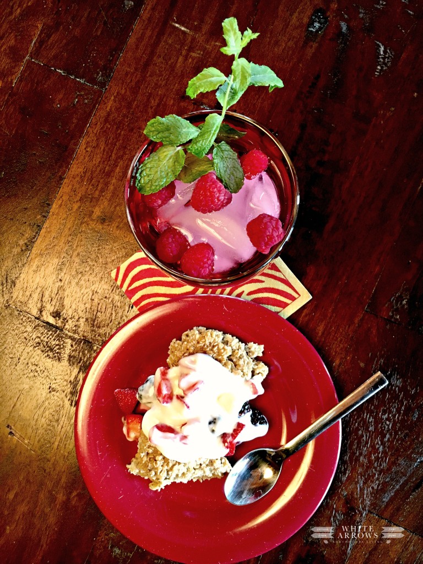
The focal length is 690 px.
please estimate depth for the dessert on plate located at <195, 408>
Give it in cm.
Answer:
44.6 centimetres
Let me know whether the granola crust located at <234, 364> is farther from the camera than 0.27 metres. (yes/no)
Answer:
yes
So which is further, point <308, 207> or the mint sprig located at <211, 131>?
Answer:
point <308, 207>
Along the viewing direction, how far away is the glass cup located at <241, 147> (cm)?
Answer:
41.7 centimetres
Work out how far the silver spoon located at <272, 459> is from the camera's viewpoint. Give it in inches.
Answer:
18.4 inches
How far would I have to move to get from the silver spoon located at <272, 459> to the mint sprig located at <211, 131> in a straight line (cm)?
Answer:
22.8 centimetres
